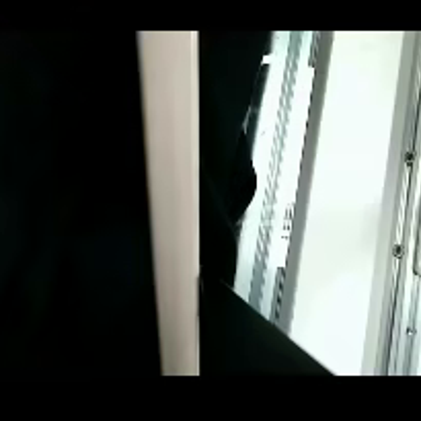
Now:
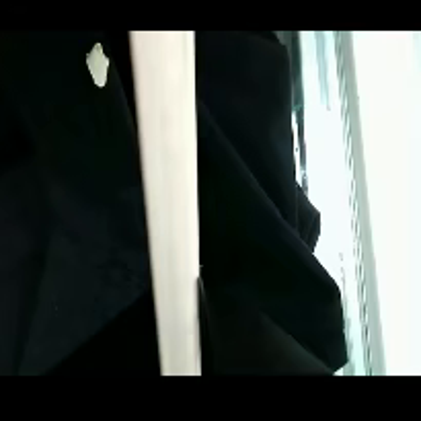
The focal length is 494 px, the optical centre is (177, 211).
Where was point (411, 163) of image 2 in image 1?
[372, 124]
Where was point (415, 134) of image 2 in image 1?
[385, 93]
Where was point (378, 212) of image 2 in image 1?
[323, 169]
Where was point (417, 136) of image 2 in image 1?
[387, 96]
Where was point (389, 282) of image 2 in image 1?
[315, 244]
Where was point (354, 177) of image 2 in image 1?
[306, 126]
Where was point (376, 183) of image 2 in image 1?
[329, 138]
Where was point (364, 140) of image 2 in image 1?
[328, 88]
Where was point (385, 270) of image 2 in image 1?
[314, 231]
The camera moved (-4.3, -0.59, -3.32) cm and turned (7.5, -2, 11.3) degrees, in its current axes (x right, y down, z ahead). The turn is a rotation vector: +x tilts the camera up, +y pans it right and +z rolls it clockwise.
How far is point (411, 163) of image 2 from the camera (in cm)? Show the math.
In image 1: (372, 124)
Lens distortion: small
Without the rotation = (372, 124) rotated by (-7.5, 2, -11.3) degrees = (374, 151)
Disparity in x = 374 - 411 = -37 px
Pixels from centre = 374 - 177 = 197 px
Depth = (focal length * move right - pixels from centre * move ahead) / disparity = (494 * (-4.3) - 197 * (-3.32)) / (-37) = (-2124.2 - (-654.04)) / (-37) = -1470.16 / (-37) = 39.7 cm
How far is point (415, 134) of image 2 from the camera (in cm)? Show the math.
In image 1: (385, 93)
Lens distortion: small
Without the rotation = (385, 93) rotated by (-7.5, 2, -11.3) degrees = (379, 119)
Disparity in x = 379 - 415 = -36 px
Pixels from centre = 379 - 177 = 202 px
Depth = (focal length * move right - pixels from centre * move ahead) / disparity = (494 * (-4.3) - 202 * (-3.32)) / (-36) = (-2124.2 - (-670.64)) / (-36) = -1453.56 / (-36) = 40.4 cm
